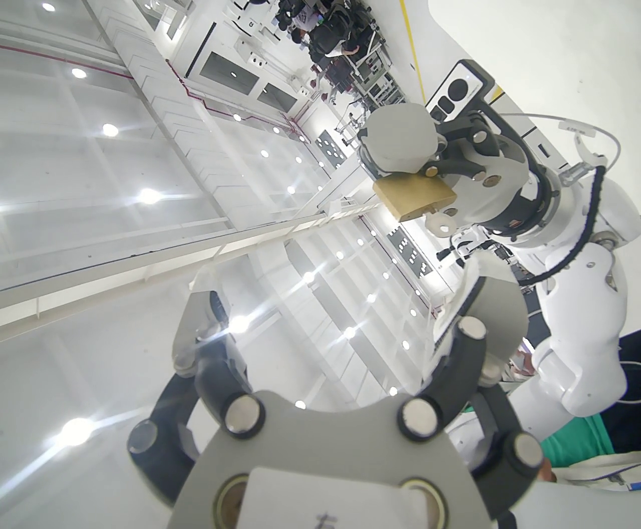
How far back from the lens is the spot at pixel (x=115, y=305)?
2.32 m
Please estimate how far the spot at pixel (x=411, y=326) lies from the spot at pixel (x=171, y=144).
6.50 m
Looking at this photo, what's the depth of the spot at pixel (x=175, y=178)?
3.55 m
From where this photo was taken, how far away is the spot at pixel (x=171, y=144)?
3.76 m
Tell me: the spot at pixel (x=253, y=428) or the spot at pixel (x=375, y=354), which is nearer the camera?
the spot at pixel (x=253, y=428)
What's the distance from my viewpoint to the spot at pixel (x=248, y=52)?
4.78 m
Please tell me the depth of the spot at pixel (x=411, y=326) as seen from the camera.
6.22 m
